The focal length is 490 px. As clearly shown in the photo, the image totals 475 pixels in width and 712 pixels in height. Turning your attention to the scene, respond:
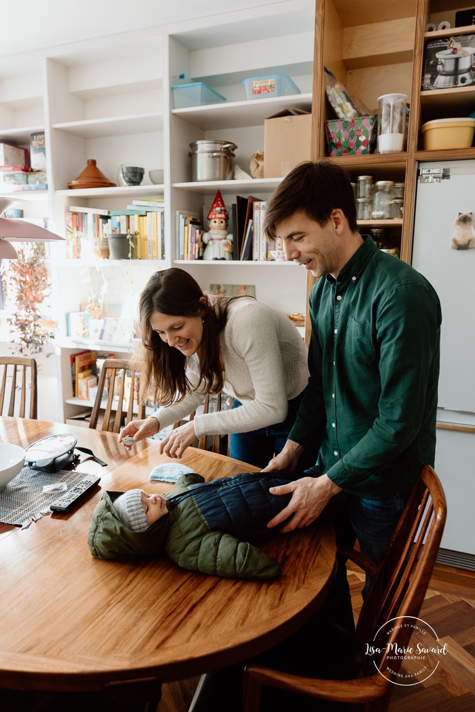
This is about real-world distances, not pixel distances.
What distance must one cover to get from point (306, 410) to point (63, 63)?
2.91 metres

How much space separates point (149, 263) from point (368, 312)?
79.4 inches

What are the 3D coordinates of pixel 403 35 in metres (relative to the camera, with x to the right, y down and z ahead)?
(0.82, -1.59, 2.43)

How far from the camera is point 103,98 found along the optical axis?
10.9ft

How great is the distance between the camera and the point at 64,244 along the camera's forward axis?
3252 mm

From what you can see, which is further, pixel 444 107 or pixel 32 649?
pixel 444 107

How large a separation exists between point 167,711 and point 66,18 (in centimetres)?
322

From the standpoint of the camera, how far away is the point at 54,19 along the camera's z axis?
8.70 feet

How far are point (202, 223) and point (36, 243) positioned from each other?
1.26 meters

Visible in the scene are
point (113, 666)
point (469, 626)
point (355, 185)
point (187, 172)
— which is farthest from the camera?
point (187, 172)

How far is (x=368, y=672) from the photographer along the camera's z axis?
42.4 inches

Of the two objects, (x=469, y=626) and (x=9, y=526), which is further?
(x=469, y=626)

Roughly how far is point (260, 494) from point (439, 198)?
1660 millimetres

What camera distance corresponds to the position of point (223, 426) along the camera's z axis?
1.54 meters

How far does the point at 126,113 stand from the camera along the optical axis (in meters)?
3.24

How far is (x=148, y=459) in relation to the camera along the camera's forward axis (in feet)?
5.41

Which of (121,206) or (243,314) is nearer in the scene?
(243,314)

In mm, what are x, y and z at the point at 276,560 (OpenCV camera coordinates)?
(89, 459, 1100)

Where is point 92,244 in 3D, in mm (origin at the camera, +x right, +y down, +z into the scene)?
(-944, -729, 3193)

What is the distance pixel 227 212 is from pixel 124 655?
2534 millimetres

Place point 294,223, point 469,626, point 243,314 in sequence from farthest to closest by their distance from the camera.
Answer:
point 469,626
point 243,314
point 294,223

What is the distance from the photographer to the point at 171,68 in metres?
2.72

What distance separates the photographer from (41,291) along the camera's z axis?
3475 millimetres
